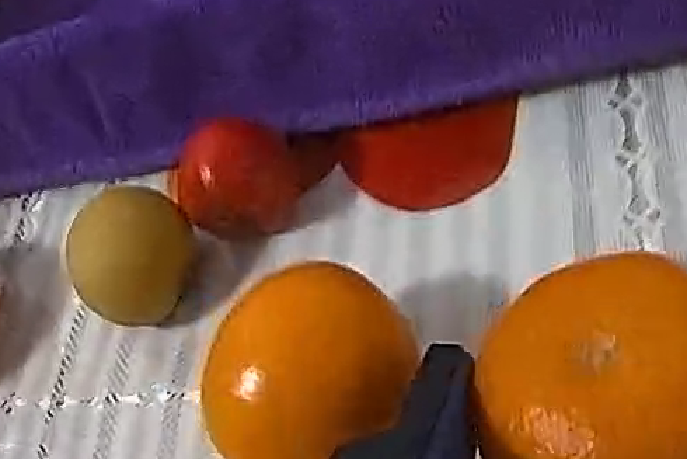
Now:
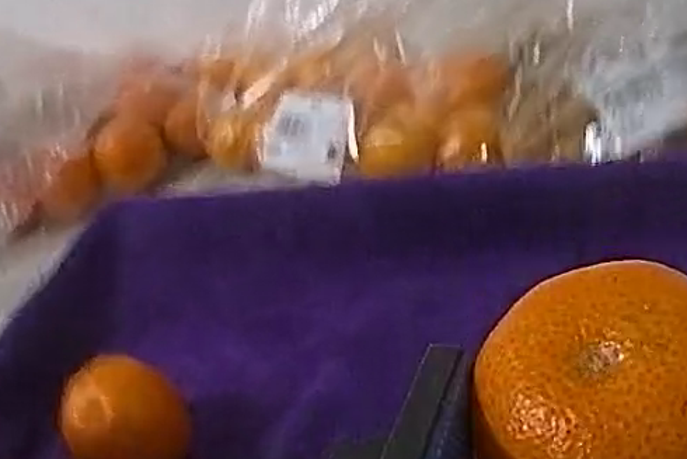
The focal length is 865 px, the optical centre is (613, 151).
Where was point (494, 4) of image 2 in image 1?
out of view
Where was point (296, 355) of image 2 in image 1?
out of view
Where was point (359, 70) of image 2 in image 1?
out of view
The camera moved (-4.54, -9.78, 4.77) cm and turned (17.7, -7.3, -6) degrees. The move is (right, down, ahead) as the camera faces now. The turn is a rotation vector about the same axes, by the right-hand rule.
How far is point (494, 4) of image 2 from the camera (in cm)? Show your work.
Same point in image 1: out of view, so can't triangulate
Depth ~ 38.5 cm
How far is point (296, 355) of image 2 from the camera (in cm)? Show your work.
Same point in image 1: out of view, so can't triangulate
Depth ~ 27.7 cm
